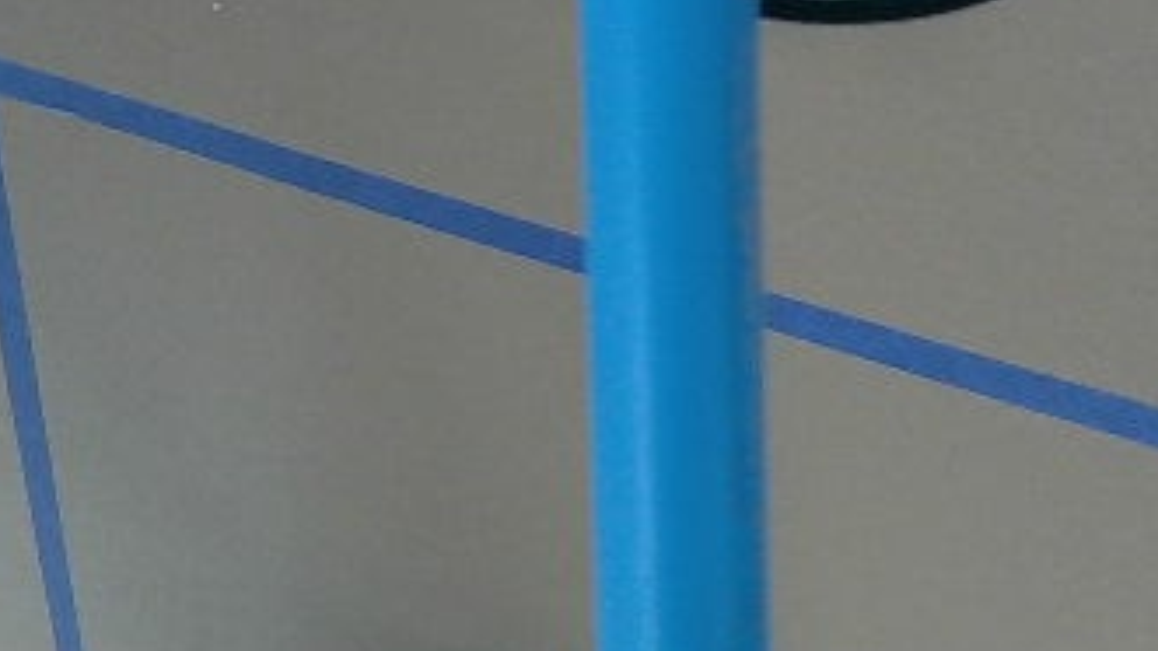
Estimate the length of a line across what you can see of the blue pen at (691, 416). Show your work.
True size ≈ 1.3 cm
Edge pixels: (592, 419), (759, 415)
Size in pixels = sqrt((759 - 592)^2 + (419 - 415)^2) = 167 px
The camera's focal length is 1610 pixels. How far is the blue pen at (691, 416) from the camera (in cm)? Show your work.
Distance from the camera = focal length * true size / size in pixels = 1610 * 1.3 / 167 = 12.5 cm
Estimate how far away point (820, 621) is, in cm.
39.1
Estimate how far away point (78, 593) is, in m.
0.501
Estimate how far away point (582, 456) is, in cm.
38.5
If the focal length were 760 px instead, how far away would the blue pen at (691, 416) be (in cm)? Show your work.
Distance from the camera = focal length * true size / size in pixels = 760 * 1.3 / 167 = 5.9 cm
